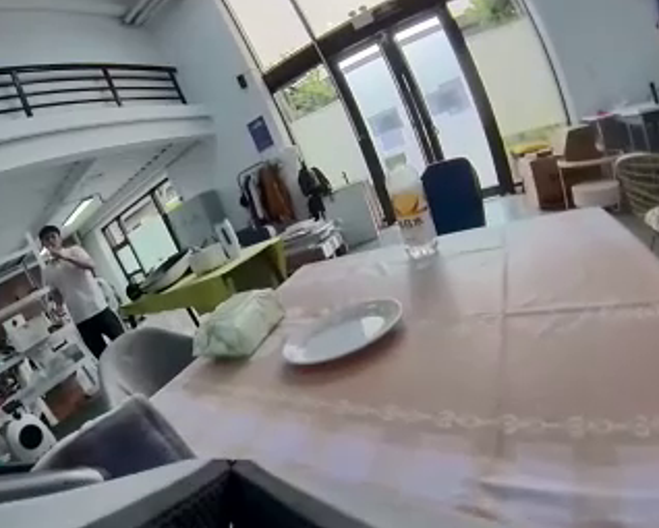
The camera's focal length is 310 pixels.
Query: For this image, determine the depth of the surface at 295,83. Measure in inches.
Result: approx. 134.7 in
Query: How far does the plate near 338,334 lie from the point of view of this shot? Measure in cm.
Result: approx. 40.7 cm
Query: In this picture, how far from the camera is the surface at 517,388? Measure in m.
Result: approx. 0.242 m
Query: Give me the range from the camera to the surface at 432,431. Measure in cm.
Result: approx. 23.0 cm
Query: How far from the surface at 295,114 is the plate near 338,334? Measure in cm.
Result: approx. 366.3 cm
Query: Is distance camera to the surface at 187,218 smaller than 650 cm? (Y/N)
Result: Y
